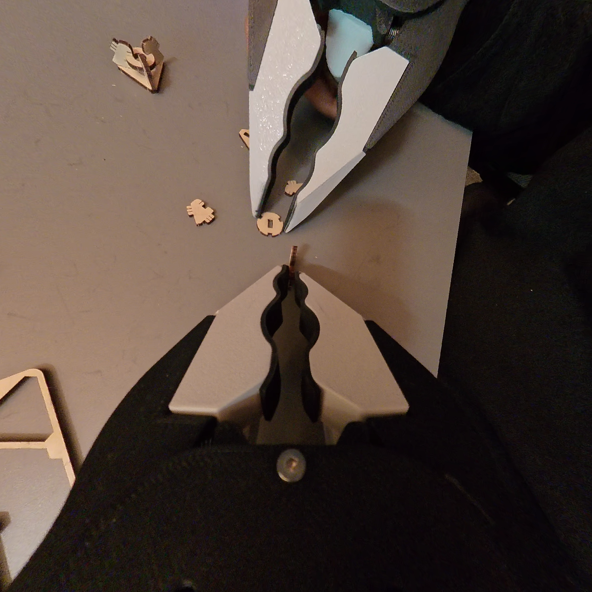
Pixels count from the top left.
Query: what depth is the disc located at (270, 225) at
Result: Roughly 167 mm from the viewpoint.
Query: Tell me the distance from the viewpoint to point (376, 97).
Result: That's 124 mm.
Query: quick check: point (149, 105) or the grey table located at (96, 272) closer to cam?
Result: The nearer one is the grey table located at (96, 272).
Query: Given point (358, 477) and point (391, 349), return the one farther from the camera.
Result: The more distant is point (391, 349).
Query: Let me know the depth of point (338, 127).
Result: About 131 mm from the camera.
